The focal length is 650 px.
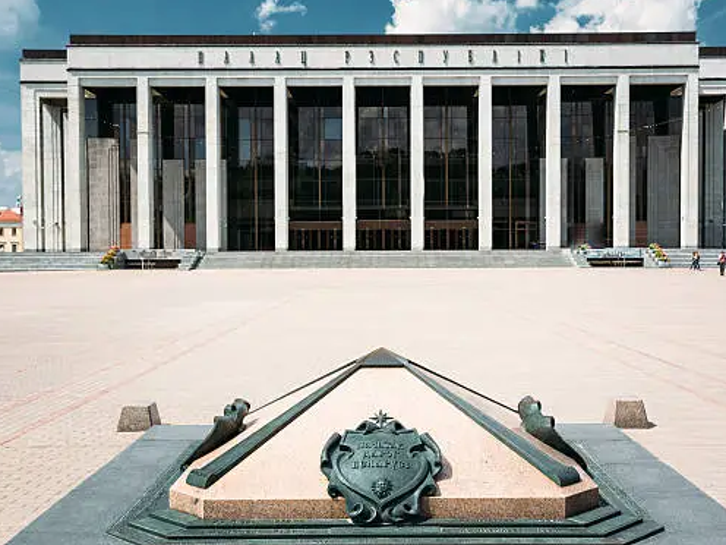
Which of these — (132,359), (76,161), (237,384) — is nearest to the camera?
(237,384)

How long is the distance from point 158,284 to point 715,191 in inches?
1994

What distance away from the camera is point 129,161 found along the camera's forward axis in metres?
60.8

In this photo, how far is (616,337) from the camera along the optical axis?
1363 cm

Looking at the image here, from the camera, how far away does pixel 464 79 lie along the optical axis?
54524 millimetres

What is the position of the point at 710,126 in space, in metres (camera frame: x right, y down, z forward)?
(32.13, -13.46, 59.05)

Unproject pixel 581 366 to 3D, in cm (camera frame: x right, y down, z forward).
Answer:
(357, 154, 1051)

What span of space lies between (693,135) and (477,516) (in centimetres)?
5677

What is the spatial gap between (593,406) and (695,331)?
797cm

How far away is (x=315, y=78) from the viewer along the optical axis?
54.8 meters

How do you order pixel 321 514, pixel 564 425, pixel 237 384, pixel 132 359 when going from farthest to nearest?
pixel 132 359, pixel 237 384, pixel 564 425, pixel 321 514

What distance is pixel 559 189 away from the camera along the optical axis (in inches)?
2148

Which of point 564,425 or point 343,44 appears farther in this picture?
point 343,44

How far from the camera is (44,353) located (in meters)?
12.3

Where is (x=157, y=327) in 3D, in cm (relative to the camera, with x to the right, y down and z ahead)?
(-505, 135, 1609)

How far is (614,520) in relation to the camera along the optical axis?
13.4ft

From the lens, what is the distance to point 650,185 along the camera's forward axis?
195 feet

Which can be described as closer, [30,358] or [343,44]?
[30,358]

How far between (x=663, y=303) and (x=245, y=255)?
119ft

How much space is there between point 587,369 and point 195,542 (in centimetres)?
787

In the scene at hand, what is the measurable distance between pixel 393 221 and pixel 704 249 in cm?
2630

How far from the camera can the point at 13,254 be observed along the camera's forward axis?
168 ft

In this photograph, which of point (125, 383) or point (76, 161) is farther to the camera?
point (76, 161)
